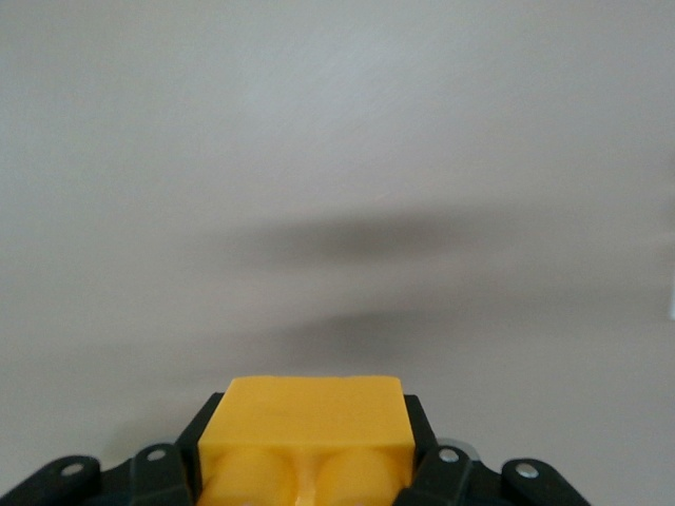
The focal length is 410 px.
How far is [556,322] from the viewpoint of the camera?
0.912ft

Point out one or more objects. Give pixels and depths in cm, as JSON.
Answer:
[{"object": "yellow block", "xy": [306, 406], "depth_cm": 12.7}]

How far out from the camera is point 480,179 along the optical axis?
0.25m

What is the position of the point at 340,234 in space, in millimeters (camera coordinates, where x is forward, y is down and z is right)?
(265, -15, 0)

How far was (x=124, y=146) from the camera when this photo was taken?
254 millimetres

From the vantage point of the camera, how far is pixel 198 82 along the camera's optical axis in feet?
0.79

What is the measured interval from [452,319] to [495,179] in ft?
0.32

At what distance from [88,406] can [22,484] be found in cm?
24.9

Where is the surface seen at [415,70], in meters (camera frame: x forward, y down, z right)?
(0.236, -0.109, 0.043)

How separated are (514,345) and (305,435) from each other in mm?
215

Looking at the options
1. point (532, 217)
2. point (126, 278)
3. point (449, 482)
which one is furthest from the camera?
point (126, 278)

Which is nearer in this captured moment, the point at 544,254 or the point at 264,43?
the point at 264,43

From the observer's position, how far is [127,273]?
0.914ft

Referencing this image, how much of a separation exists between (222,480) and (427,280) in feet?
0.64

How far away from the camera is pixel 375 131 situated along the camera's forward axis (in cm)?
24.6

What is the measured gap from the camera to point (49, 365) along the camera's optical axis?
301 mm

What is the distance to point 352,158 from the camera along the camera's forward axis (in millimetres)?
251

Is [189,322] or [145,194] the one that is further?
[189,322]
